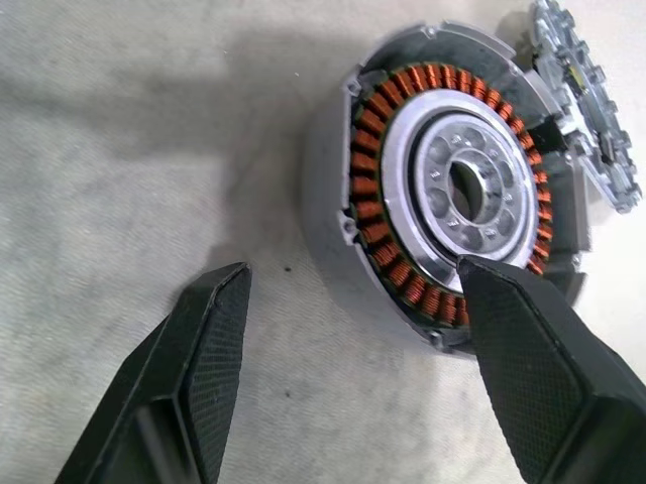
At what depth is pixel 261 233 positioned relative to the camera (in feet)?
0.348

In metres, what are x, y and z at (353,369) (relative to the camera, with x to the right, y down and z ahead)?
(0.010, 0.036, 0.111)

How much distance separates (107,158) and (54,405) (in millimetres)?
54

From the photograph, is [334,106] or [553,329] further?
[334,106]

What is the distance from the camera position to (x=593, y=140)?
0.467ft

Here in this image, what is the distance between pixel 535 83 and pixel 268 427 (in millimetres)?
134

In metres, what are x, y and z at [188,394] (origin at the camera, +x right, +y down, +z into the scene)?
(-0.019, 0.022, 0.057)

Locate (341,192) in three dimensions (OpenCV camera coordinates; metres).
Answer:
(0.005, -0.011, 0.085)

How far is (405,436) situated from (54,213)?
0.109 meters

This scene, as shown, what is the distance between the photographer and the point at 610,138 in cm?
15.6

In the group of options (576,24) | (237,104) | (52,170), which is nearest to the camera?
(52,170)

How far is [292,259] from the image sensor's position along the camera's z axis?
10.9 cm

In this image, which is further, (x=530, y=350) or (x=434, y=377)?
(x=434, y=377)

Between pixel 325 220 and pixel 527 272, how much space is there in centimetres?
4.5

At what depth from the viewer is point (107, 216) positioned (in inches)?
3.55

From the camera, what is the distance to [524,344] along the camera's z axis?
6.9cm

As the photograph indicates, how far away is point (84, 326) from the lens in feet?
0.278

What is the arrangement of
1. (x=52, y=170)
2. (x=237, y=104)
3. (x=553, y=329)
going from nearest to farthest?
(x=553, y=329), (x=52, y=170), (x=237, y=104)

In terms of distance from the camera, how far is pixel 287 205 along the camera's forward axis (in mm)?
110

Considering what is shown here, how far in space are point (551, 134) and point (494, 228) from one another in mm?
49

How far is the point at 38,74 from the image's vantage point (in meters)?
0.088
